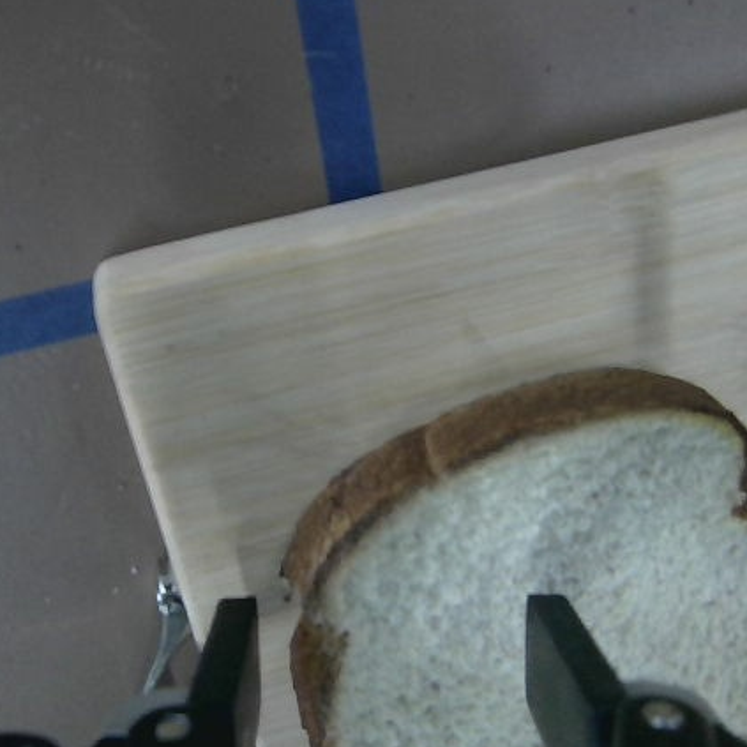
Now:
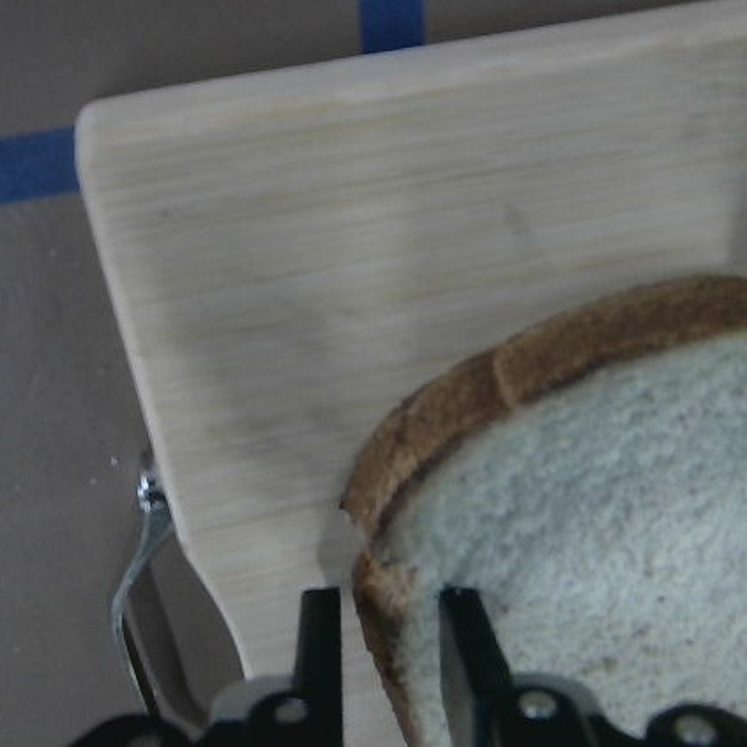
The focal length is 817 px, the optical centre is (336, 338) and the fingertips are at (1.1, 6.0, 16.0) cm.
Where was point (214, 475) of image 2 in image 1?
[224, 576]
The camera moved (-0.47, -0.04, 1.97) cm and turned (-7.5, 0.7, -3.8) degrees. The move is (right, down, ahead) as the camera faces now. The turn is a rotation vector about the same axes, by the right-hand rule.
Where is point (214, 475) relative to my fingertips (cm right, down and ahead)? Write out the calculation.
In image 1: (224, 576)
Lens distortion: small
Without the rotation = (224, 576) rotated by (7.5, -0.7, 3.8) degrees = (205, 456)
Shift in y = 456 − 475 = -19 px
Pixels from centre = 456 − 338 = 118 px
Depth = (focal length × move down − pixels from centre × move ahead) / shift = (817 × (-0.04) − 118 × 1.97) / (-19) = (-32.68 − 232.46) / (-19) = -265.14 / (-19) = 14.0 cm
Right of the camera = (x − centre x) × depth / focal length = (214 − 336) × 14.0 / 817 = -2.1 cm
Down from the camera = (y − centre y) × depth / focal length = (475 − 338) × 14.0 / 817 = 2.3 cm
From the fingertips = (right, down, depth) − fingertips = (-2.1, 2.3, 14.0) − (1.1, 6.0, 16.0) = (-3.2, -3.7, -2.0) cm
Between the fingers? no
